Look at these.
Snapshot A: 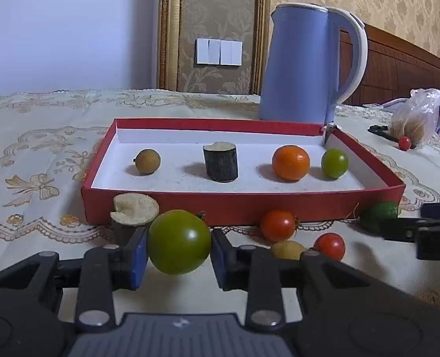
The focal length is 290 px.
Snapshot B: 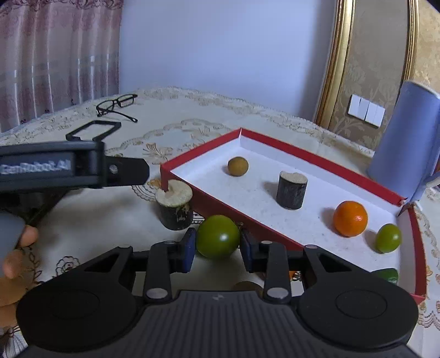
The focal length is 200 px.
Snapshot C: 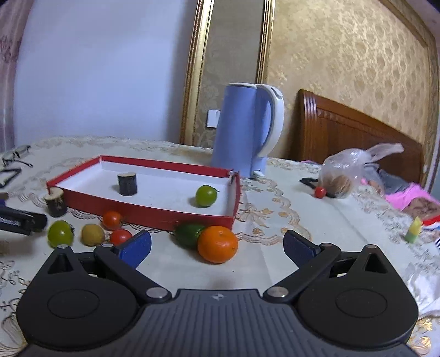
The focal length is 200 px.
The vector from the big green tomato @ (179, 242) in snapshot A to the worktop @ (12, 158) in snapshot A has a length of 12 inches.
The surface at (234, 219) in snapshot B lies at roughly 7 inches from the camera.
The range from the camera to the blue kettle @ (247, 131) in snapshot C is 18 inches.
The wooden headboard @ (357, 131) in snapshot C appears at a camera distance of 43 inches.
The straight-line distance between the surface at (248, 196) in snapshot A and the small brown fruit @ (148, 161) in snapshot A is 5 inches.
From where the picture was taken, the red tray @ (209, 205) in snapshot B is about 7 inches away.
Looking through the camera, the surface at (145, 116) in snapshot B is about 18 inches away.
